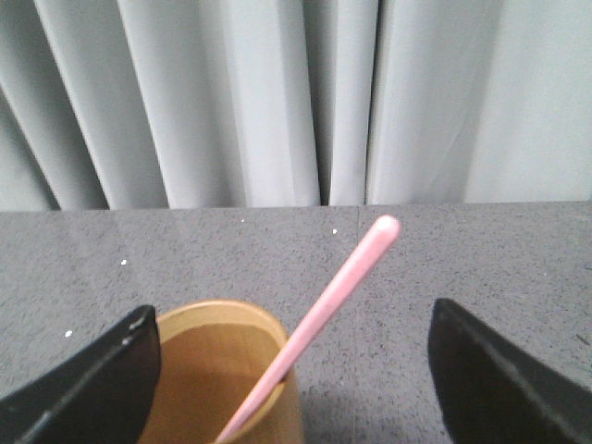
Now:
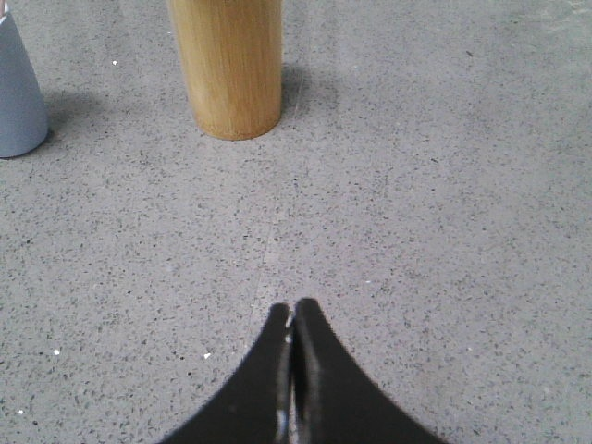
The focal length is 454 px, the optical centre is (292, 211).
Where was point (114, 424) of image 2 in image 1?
out of view
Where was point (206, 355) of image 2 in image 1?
out of view
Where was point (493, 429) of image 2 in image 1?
out of view
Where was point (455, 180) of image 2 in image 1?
out of view
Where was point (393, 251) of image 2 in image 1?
out of view
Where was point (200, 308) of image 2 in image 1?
out of view
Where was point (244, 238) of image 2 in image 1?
out of view
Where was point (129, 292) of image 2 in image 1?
out of view
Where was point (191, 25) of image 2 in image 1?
out of view
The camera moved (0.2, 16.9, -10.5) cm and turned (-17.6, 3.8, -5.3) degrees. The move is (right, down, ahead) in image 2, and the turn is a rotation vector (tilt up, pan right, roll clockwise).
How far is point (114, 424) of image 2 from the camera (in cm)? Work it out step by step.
In image 1: out of view, so can't triangulate
Depth by eye: about 24.4 cm
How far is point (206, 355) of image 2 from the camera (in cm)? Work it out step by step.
In image 1: out of view, so can't triangulate
Depth by eye: about 26.8 cm
